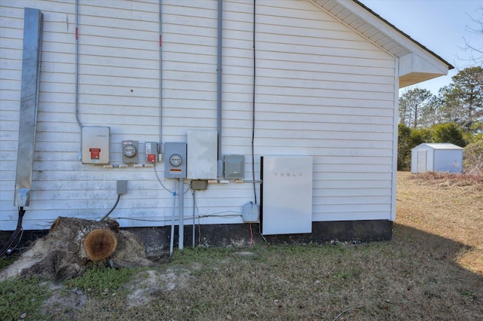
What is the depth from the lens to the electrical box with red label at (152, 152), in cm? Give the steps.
Opposite edges: (151, 142), (151, 163)
True size parallel to the image plane ≈ 27.3 cm
Apparent size = 163 - 142 = 21 px
Focal length ≈ 280 px
Depth = focal length * true size / apparent size = 280 * 27.3 / 21 = 364.0 cm
